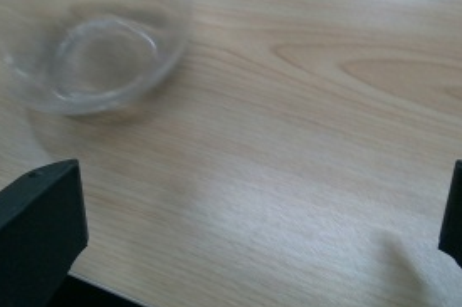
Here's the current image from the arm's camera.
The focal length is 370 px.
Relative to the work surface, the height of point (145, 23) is 0.0 inches.
